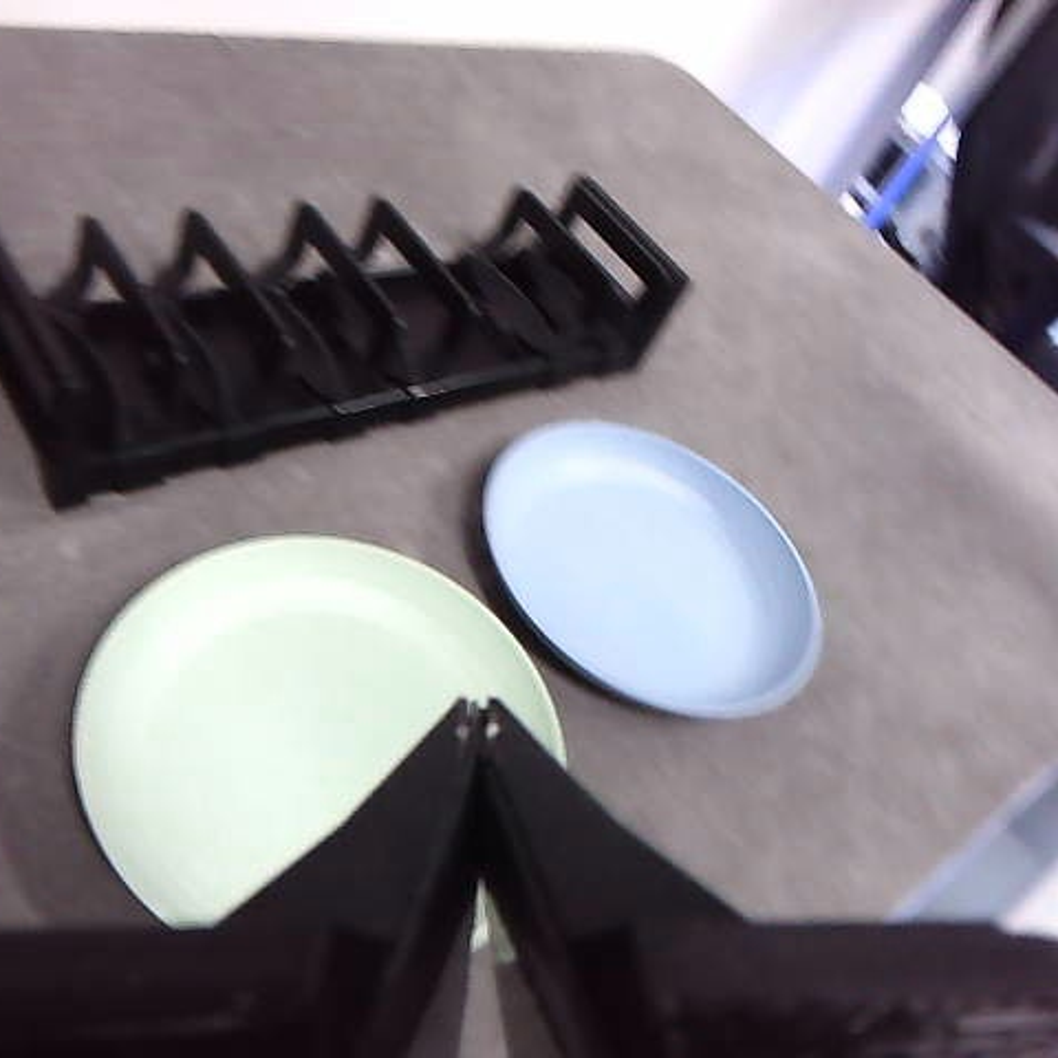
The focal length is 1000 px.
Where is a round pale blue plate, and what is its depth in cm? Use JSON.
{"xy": [640, 556], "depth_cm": 56.9}
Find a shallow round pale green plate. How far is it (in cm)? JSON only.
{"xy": [263, 684], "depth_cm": 42.9}
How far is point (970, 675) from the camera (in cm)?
60.7
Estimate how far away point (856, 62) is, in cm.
134.2
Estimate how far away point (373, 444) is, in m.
0.555
